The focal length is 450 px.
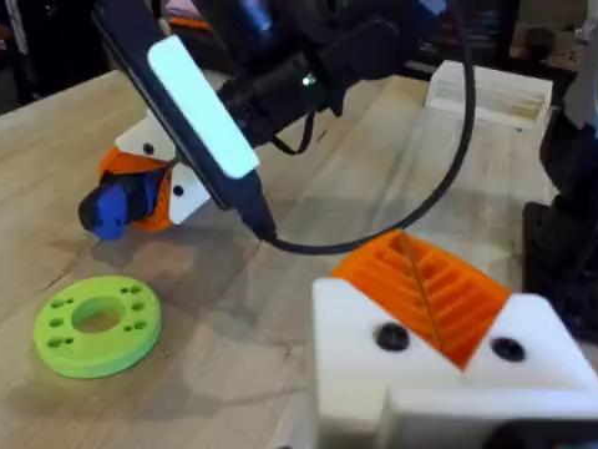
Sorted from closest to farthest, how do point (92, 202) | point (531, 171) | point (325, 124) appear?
point (92, 202)
point (531, 171)
point (325, 124)

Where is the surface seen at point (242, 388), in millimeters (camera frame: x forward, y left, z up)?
(318, 40, -116)

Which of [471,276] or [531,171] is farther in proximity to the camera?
[531,171]

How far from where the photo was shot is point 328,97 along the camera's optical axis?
37.6 cm

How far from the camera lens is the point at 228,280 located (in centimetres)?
40.5

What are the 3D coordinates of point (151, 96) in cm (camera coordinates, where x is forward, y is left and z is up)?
(23.8, 7.8, 6.7)

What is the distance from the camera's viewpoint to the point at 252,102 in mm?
368

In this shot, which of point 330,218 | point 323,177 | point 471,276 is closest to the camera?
point 471,276

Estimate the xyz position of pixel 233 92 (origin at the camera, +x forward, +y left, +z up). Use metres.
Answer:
(0.371, 0.054, 0.108)

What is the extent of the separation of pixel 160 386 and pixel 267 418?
0.079m

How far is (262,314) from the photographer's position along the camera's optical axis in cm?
37.6

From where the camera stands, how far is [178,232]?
45.3cm

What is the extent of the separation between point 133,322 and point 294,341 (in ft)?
0.402

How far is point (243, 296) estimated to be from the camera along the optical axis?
0.391 meters

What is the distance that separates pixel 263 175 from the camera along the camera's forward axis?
1.832ft

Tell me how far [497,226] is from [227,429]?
0.369 meters

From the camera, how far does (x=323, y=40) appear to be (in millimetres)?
348

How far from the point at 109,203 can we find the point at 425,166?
40.6 cm

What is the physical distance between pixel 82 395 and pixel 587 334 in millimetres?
387

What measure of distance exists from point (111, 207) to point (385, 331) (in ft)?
1.094

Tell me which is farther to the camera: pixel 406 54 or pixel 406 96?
pixel 406 96

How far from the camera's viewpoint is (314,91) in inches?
14.37

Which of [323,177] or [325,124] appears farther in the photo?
[325,124]
